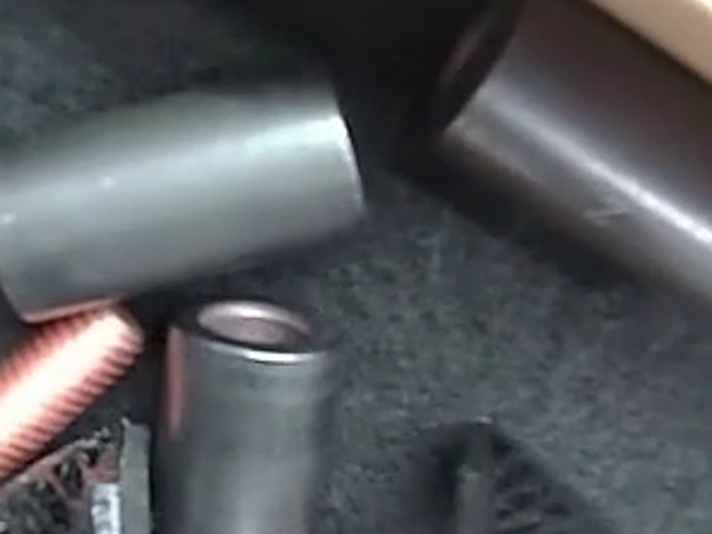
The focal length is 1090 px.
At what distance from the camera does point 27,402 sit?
12.1 centimetres

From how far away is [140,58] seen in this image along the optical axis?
121 mm

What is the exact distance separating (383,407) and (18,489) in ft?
0.151

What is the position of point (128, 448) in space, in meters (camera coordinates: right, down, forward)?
(-0.026, 0.021, 0.121)

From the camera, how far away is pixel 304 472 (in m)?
0.121

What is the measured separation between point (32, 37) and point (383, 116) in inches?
1.60

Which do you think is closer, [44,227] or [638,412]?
[44,227]

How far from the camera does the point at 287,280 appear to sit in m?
0.130

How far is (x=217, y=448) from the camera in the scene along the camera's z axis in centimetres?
11.7

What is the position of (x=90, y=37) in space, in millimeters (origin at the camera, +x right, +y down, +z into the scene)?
(-30, -26, 120)

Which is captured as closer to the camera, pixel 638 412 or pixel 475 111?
pixel 475 111

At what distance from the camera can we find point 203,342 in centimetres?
11.5

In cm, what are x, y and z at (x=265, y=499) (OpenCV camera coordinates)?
(-1.0, 2.5, 11.9)

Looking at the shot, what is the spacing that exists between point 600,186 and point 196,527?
5.6cm

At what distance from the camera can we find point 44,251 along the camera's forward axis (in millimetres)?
110

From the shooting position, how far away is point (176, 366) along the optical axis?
4.66 inches

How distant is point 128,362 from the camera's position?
0.410 ft

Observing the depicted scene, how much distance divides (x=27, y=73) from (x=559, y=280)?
66mm

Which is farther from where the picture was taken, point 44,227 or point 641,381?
point 641,381

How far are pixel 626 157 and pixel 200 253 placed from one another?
4.3 centimetres

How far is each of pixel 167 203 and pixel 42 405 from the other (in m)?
0.030
